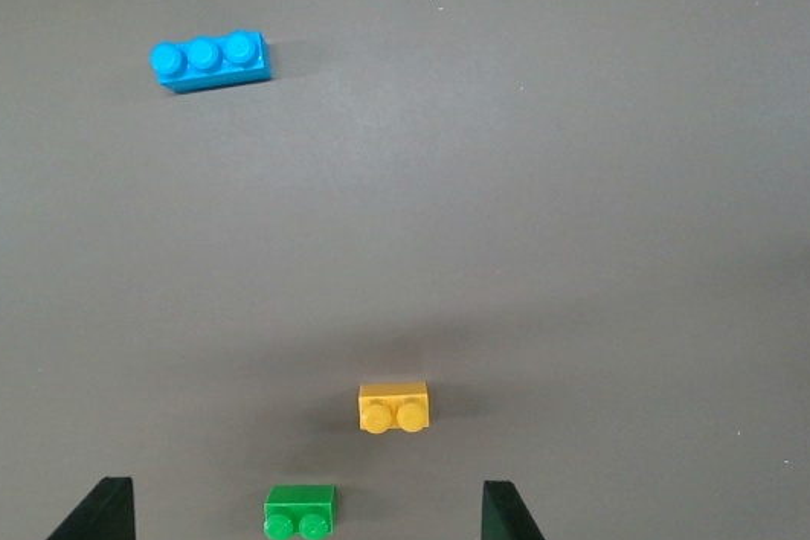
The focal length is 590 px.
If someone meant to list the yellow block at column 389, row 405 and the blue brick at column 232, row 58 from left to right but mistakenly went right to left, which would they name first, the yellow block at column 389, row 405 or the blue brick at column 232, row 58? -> the yellow block
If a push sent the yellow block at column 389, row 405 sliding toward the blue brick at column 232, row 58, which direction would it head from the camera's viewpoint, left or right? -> left
